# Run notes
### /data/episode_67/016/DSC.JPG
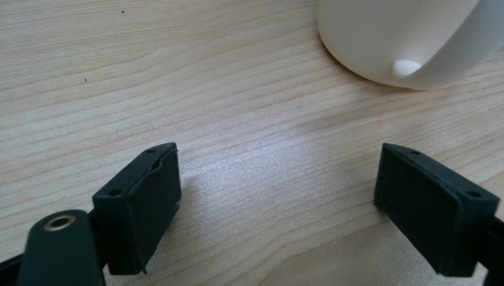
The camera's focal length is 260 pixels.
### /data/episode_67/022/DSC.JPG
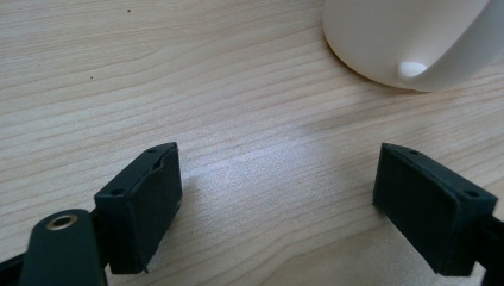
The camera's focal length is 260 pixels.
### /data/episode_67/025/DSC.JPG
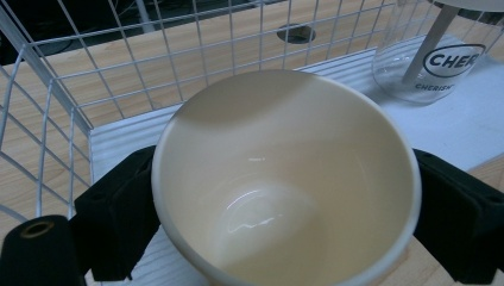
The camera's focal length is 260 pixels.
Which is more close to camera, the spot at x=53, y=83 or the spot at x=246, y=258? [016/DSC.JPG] the spot at x=246, y=258
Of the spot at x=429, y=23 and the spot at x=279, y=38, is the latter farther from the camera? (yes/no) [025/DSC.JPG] yes
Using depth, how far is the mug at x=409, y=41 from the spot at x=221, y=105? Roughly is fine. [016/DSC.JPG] 3 in
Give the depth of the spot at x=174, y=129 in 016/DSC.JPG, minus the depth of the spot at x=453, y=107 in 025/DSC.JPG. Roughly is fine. -4 in
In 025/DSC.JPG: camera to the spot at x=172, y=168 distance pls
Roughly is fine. 3 in
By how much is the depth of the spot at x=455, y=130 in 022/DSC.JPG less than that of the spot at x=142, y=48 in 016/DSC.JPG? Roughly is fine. 1 in
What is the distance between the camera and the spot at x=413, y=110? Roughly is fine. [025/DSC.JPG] 9 in
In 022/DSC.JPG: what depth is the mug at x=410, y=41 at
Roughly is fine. 4 in
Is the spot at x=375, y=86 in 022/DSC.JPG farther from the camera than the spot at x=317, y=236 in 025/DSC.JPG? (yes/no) yes
